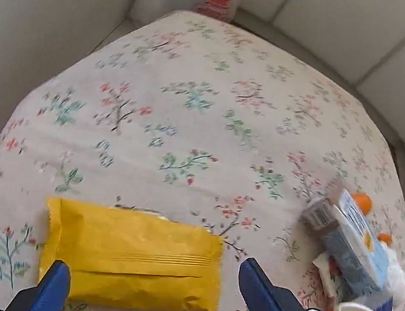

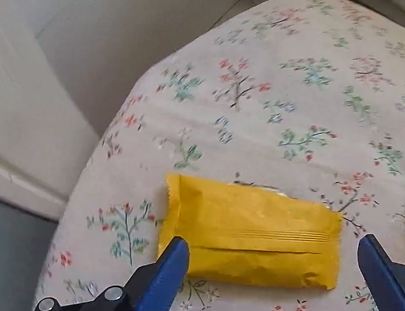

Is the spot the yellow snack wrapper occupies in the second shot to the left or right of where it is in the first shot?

right

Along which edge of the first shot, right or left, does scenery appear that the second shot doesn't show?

right

